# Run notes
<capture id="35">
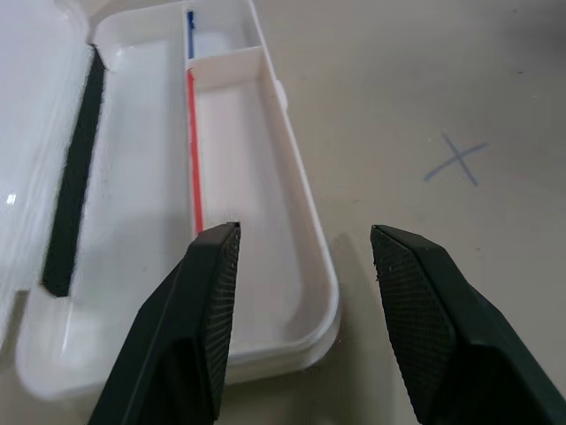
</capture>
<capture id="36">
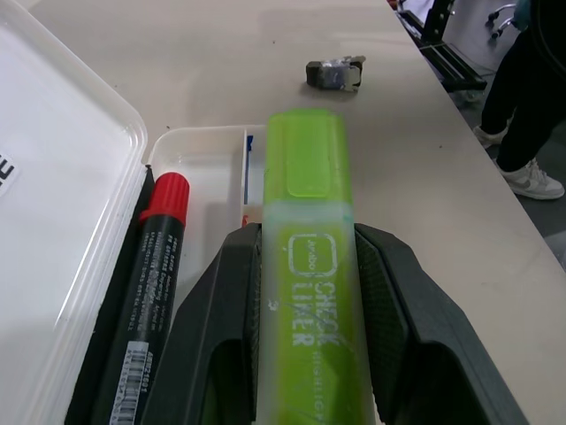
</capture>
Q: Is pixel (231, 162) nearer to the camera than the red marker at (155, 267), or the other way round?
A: the red marker at (155, 267)
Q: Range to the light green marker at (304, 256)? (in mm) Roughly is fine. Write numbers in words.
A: eighty-four millimetres
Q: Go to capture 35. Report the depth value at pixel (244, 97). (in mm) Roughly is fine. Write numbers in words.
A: one hundred seventy-one millimetres
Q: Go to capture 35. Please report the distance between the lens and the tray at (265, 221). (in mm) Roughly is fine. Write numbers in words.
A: one hundred thirty millimetres
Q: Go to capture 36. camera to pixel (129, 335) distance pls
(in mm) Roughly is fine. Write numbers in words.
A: one hundred fifteen millimetres
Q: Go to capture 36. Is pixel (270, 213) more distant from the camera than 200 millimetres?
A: no
